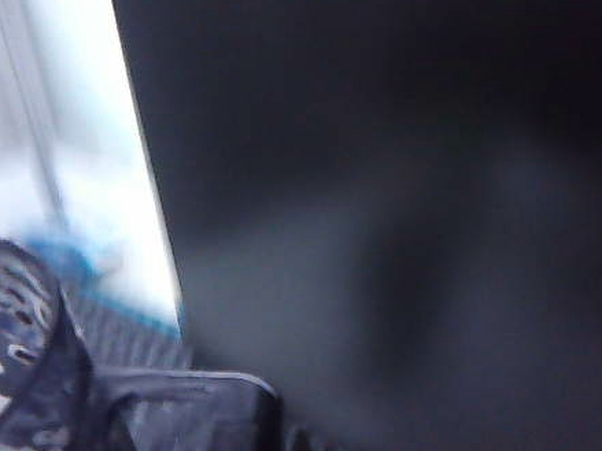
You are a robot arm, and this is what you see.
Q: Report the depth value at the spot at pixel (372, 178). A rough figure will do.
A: About 10 inches
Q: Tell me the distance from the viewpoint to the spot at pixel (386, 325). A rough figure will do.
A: About 11 inches
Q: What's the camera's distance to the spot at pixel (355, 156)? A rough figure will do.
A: About 10 inches
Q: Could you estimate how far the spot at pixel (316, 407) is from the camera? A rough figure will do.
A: About 15 inches
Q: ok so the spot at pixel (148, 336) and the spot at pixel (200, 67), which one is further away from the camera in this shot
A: The spot at pixel (148, 336)
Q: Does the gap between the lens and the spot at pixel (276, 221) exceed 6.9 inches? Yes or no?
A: Yes
